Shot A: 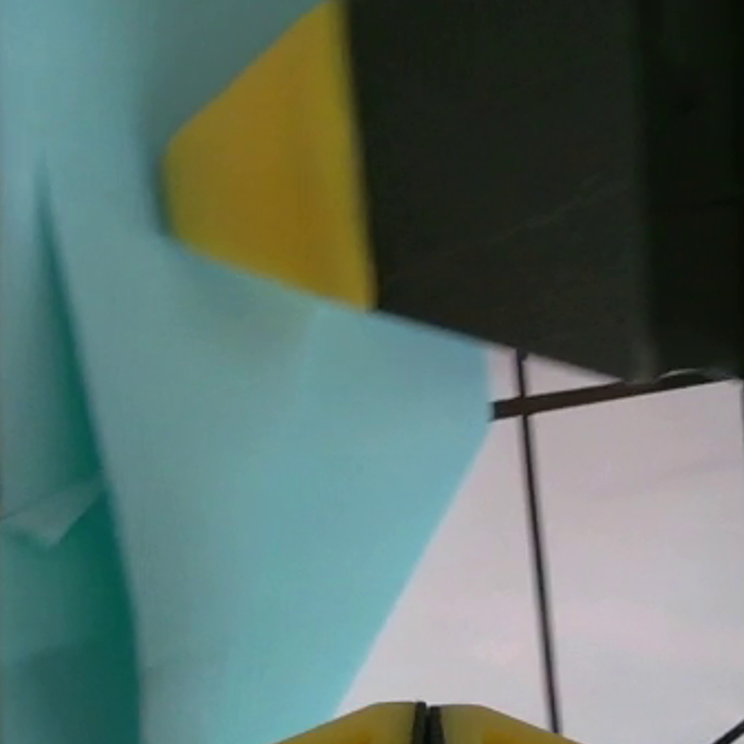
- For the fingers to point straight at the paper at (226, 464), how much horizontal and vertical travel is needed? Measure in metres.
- Left: 0.031 m and up: 0.006 m
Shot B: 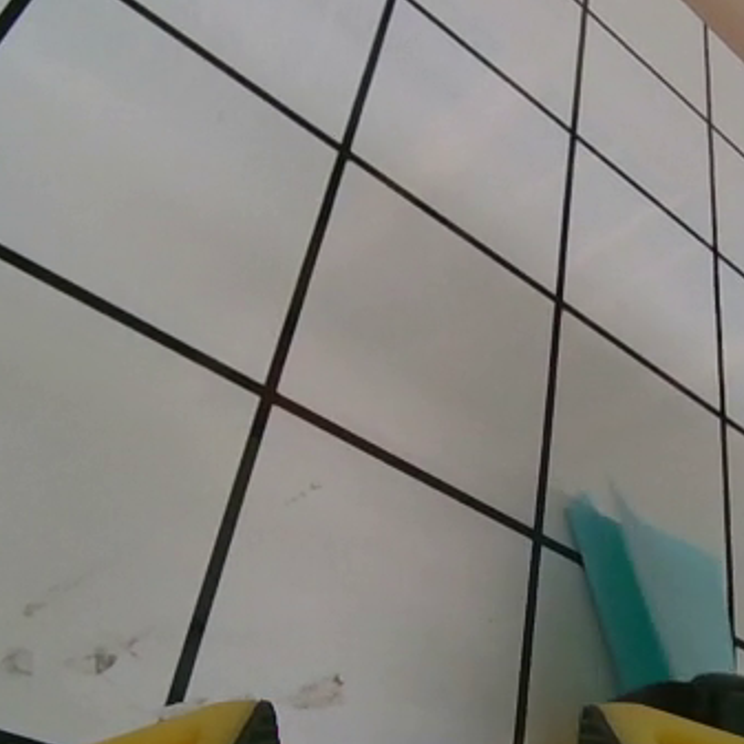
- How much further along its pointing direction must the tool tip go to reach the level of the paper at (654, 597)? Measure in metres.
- Approximately 0.176 m
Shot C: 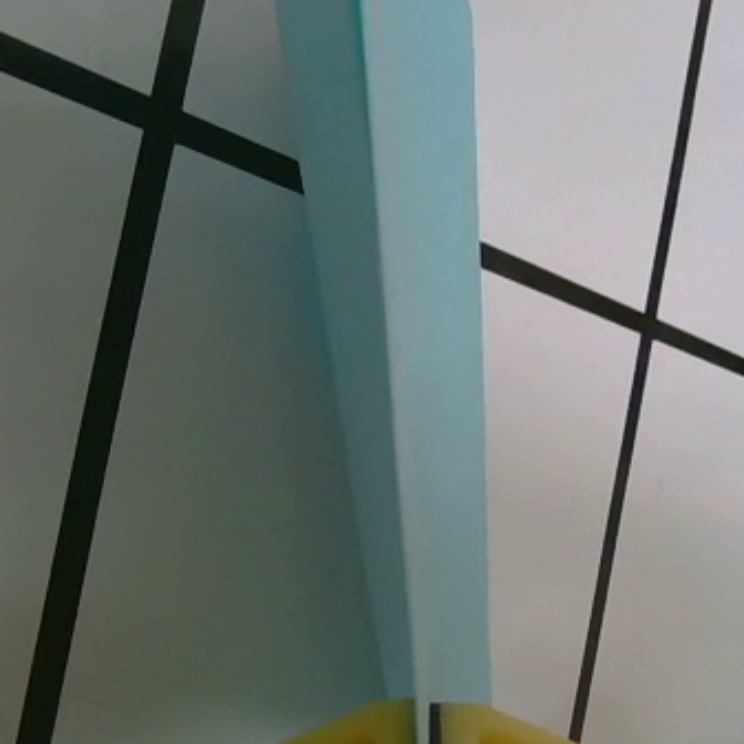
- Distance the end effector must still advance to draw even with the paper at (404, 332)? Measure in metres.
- Approximately 0.051 m
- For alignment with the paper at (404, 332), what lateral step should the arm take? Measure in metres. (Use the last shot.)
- Left: 0.004 m
